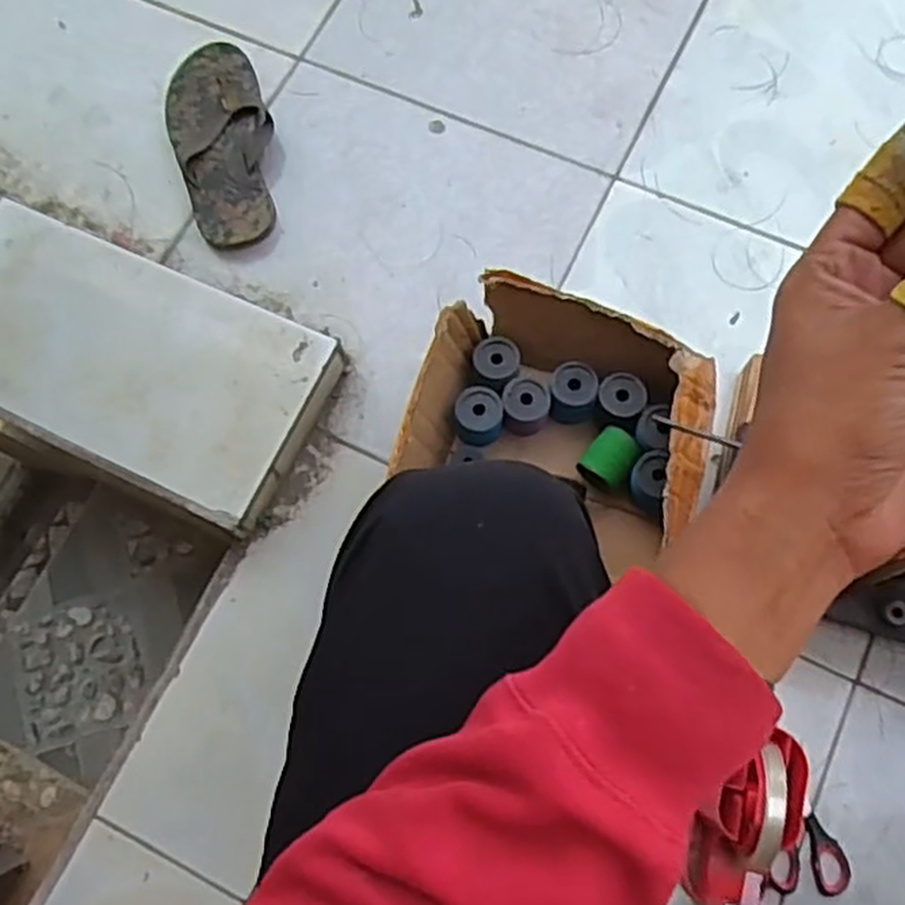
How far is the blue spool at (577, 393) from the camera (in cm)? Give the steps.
Edges: (574, 362), (574, 423)
Physical span ~ 6.0 cm
Span in the image = 423 - 362 = 61 px
Focal length ~ 830 px
Depth = focal length * physical span / span in the image = 830 * 6.0 / 61 = 81.6 cm
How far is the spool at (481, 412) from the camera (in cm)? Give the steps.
Edges: (478, 385), (478, 447)
Physical span ~ 5.8 cm
Span in the image = 447 - 385 = 62 px
Depth = focal length * physical span / span in the image = 830 * 5.8 / 62 = 77.6 cm
